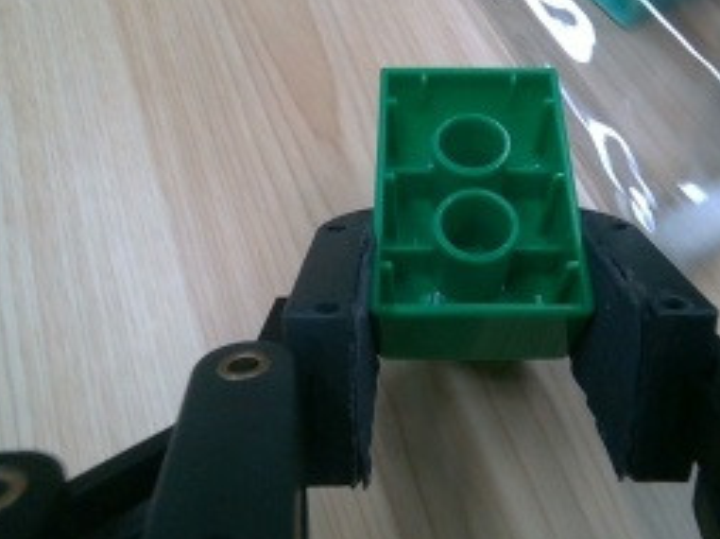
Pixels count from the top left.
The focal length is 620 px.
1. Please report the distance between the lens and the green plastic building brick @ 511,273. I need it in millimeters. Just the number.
87
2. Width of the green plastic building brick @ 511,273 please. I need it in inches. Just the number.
1.1
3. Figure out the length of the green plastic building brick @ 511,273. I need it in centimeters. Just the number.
4.4
